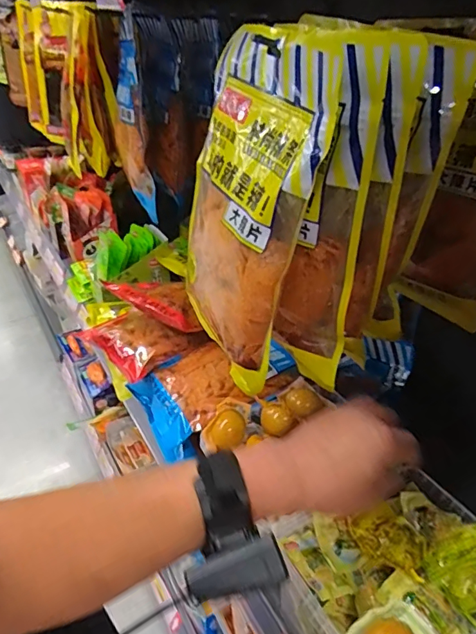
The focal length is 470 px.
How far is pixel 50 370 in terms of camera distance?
4.317 ft

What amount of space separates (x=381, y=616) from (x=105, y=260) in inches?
27.97

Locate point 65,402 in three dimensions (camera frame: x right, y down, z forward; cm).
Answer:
(-47.6, 23.5, 129.5)

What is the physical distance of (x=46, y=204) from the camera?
1.178 meters

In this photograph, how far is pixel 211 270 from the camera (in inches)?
18.01

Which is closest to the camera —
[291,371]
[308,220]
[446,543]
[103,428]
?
[308,220]

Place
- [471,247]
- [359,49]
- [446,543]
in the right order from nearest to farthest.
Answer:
[359,49] → [446,543] → [471,247]

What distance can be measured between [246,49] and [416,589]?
501mm

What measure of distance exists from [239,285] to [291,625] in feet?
1.143

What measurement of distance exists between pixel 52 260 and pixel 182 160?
59.1 centimetres

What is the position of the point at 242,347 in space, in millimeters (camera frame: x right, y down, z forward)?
(4, 29, 445)

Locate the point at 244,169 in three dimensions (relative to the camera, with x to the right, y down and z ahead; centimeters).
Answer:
(0.5, -13.0, 41.5)

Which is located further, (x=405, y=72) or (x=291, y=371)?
(x=291, y=371)

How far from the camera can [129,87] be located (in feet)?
2.343

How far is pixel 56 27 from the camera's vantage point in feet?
3.146

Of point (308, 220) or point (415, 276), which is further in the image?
point (415, 276)

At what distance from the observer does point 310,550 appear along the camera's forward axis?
42.5cm

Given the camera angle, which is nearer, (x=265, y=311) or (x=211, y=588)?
(x=211, y=588)

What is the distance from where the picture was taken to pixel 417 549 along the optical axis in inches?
17.04

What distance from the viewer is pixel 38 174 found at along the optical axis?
128.8 centimetres

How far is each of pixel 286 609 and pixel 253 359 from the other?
26.3 cm

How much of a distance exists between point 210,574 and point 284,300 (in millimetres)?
239

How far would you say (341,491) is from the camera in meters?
0.357
